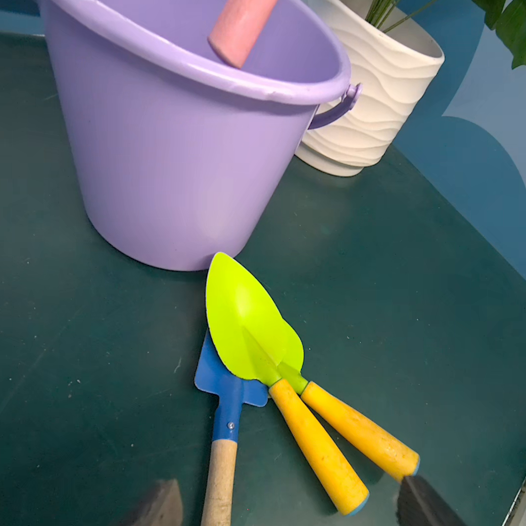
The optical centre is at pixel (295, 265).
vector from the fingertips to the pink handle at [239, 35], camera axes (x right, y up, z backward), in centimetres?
[-3.0, 18.6, -9.4]
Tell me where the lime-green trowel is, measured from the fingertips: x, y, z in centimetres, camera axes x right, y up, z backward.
[-2.7, 0.7, -17.6]
